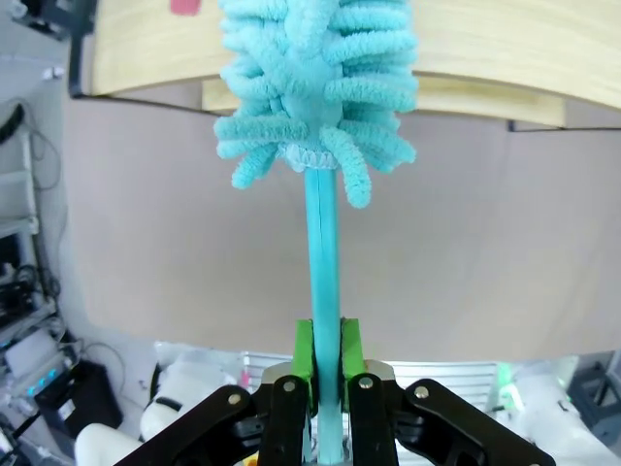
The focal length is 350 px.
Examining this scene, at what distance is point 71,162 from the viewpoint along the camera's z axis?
0.558m

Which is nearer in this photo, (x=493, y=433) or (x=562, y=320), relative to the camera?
(x=493, y=433)

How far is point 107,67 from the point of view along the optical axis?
17.1 cm

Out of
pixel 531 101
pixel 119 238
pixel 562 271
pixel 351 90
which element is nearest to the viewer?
pixel 351 90

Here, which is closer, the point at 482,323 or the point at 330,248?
the point at 330,248

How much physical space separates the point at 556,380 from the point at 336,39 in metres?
0.882

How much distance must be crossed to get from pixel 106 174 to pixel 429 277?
0.586m

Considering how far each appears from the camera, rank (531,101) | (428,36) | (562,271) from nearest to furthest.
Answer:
(428,36) → (531,101) → (562,271)

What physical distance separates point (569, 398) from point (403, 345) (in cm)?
44.6

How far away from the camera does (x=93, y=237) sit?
591 millimetres

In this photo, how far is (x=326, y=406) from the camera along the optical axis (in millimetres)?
124

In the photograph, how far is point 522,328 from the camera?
0.535m

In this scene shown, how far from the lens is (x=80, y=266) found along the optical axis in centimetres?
61.4

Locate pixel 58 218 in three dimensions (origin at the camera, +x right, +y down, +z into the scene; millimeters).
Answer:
(-1446, -114, 1611)

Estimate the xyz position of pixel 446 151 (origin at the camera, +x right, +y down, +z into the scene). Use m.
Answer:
(0.191, -0.127, 0.481)

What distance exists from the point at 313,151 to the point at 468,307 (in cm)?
50.8

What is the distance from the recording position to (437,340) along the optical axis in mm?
559

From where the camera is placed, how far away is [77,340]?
5.914 feet

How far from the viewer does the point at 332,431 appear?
12.2cm

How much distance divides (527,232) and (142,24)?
0.562 m

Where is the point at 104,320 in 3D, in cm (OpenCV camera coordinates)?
(-44.9, 17.3, 64.2)

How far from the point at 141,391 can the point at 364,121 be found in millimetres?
2203

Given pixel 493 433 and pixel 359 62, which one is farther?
pixel 359 62
